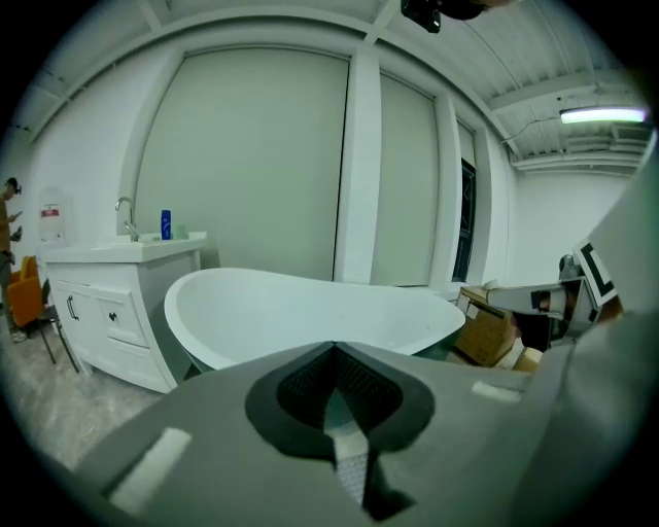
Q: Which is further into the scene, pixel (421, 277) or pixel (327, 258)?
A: The farther one is pixel (421, 277).
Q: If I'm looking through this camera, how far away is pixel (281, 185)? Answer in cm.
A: Depth: 88.5 cm.
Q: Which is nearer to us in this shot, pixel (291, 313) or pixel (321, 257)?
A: It looks like pixel (291, 313) is nearer.
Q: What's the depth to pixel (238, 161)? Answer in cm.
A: Pixel (238, 161) sits about 77.0 cm away.
